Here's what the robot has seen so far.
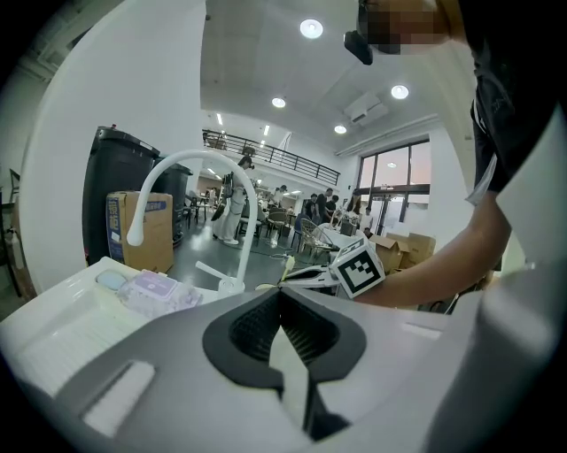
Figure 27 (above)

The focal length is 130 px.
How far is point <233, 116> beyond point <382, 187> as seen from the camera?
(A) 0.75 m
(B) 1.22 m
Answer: (A)
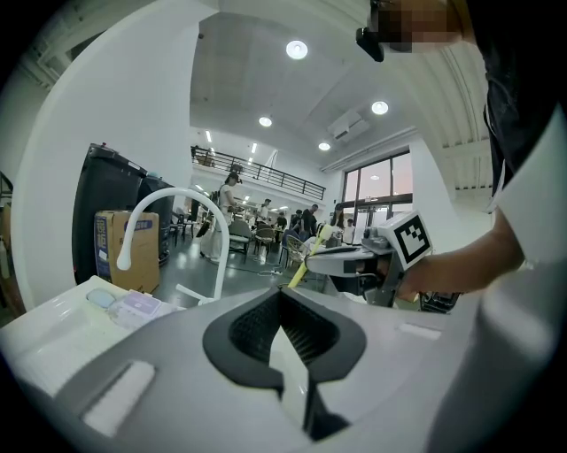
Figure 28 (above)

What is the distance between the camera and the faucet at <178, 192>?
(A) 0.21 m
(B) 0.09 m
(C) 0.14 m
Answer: (A)
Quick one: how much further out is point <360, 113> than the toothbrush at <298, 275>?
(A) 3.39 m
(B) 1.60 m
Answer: (A)
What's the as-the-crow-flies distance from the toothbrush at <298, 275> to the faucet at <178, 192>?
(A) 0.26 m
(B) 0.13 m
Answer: (A)
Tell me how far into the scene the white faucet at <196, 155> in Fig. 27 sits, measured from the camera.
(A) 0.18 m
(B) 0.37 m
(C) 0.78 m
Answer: (A)
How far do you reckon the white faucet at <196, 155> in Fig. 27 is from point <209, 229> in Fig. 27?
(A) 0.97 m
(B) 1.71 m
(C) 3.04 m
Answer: (C)
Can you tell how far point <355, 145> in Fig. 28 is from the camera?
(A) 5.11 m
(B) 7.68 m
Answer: (A)
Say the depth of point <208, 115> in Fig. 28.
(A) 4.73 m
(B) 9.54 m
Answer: (A)
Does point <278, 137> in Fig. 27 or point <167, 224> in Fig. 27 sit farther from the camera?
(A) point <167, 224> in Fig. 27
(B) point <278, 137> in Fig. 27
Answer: (B)
